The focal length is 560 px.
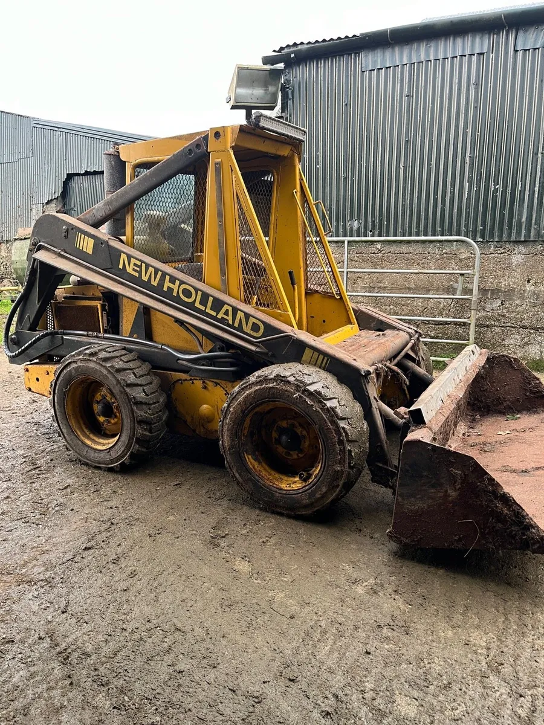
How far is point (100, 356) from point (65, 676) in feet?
7.72

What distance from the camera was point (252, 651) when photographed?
7.84 ft

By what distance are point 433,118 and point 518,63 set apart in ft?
4.22

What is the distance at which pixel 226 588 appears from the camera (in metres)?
2.84

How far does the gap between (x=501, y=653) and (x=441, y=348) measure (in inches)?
249

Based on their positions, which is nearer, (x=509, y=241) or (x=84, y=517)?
(x=84, y=517)

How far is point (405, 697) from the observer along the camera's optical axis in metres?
2.12

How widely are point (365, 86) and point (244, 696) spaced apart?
28.7 ft

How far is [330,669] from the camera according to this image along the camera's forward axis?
2279 millimetres

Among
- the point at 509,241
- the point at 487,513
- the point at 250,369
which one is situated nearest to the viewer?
the point at 487,513

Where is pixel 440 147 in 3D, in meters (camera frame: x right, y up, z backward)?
(2.54, 3.23, -8.38)

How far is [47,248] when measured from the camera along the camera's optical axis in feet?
14.7

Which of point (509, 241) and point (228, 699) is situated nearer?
point (228, 699)

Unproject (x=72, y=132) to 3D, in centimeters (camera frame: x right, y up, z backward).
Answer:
(-572, 660, -1603)

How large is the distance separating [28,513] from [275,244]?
2815 mm

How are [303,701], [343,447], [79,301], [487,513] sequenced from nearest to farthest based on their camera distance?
[303,701], [487,513], [343,447], [79,301]

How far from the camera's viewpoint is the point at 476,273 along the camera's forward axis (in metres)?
7.32

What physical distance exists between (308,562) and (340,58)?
27.1 feet

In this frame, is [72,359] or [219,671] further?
[72,359]

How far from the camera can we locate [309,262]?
494 cm

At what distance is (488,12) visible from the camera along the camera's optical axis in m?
7.77

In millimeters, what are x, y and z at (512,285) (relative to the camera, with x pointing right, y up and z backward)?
(3532, 1133, -8211)

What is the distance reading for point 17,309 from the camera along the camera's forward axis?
5.00 metres
